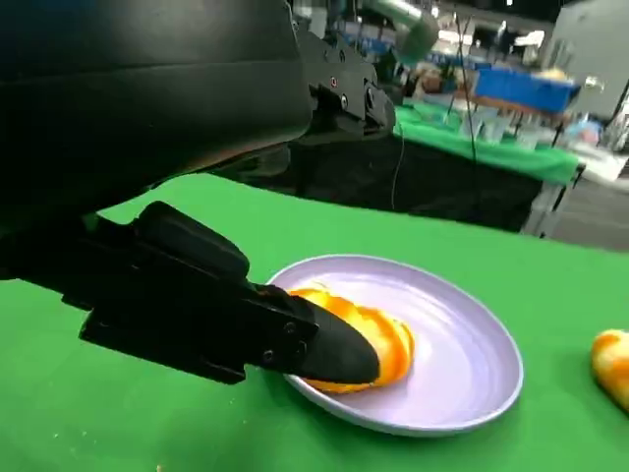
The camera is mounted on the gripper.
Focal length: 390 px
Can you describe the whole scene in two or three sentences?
A black gripper extends from the left over a bright green tabletop, where a pale purple plate holds an orange and yellow item that looks like bread. Another golden-brown item is partly visible at the right edge. The blurry background shows a second green-topped table with assorted things on it, including a blue container.

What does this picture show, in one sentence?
A black robotic gripper reaches over a table with a green surface, at an orange and yellow bread-like item on a pale purple plate.

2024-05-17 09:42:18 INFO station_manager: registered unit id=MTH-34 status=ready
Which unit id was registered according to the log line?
MTH-34

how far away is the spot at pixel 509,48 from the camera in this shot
About 482.5 cm.

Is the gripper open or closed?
It looks open.

